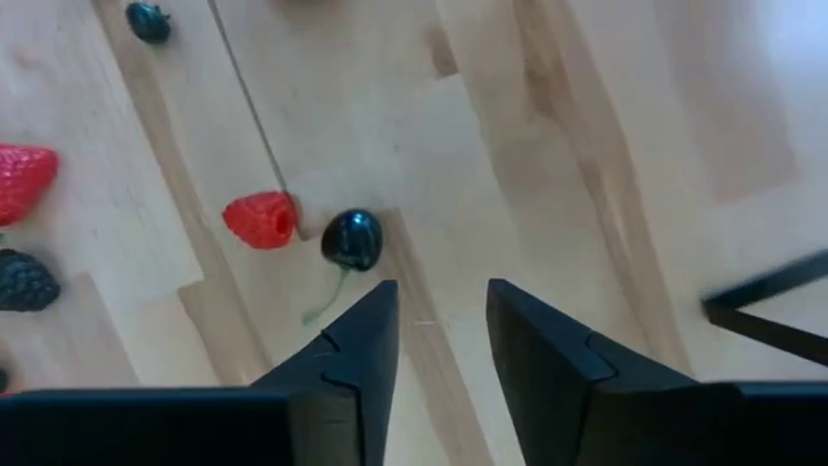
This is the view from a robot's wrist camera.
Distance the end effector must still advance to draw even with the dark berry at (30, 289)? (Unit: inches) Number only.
1.9
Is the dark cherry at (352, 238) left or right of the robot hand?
left
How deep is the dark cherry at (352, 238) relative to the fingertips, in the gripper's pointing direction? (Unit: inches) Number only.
2.2
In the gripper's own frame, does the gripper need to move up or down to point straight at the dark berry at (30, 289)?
down
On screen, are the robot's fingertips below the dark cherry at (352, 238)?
yes
